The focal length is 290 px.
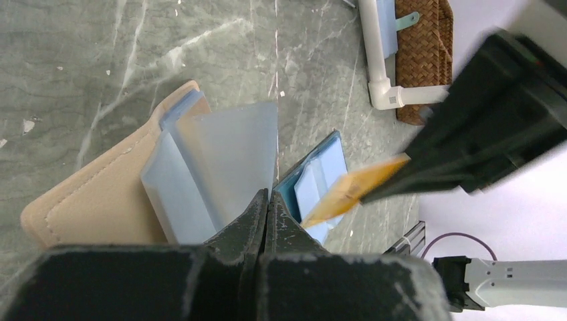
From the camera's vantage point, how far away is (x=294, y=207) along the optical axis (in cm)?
29.1

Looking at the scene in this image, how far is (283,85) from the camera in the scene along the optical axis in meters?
0.297

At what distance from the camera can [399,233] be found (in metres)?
0.630

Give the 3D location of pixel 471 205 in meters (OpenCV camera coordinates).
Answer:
(0.489, 0.113, 0.743)

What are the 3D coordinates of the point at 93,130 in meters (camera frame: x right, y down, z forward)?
(-0.106, -0.018, 0.161)

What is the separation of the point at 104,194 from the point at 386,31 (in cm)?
51.7

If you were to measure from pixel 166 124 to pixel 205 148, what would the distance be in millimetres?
29

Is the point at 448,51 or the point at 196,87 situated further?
the point at 448,51

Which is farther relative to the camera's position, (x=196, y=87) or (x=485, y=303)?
(x=485, y=303)

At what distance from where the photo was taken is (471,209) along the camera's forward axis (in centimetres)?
74.3

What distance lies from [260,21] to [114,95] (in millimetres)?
156

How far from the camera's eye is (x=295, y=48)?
31.2 centimetres

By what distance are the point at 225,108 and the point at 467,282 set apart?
0.479 metres

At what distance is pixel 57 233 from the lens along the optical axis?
14.2cm

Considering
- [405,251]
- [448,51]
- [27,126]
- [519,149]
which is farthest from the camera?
[448,51]

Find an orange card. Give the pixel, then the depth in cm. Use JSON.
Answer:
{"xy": [351, 190], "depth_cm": 21.4}

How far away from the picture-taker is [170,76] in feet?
0.645

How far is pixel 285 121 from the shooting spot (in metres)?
0.299
